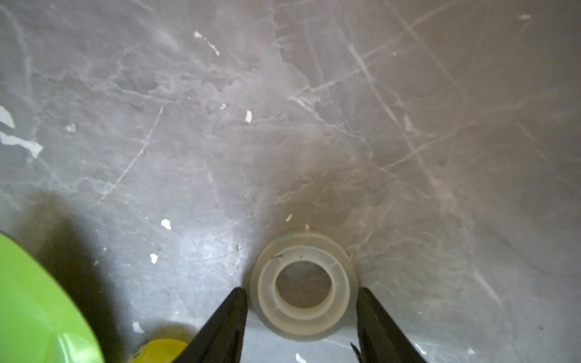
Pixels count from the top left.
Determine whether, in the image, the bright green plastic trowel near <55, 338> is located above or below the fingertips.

Below

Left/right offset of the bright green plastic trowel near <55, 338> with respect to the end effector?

Left by 122 mm

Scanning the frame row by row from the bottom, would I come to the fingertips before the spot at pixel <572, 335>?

No

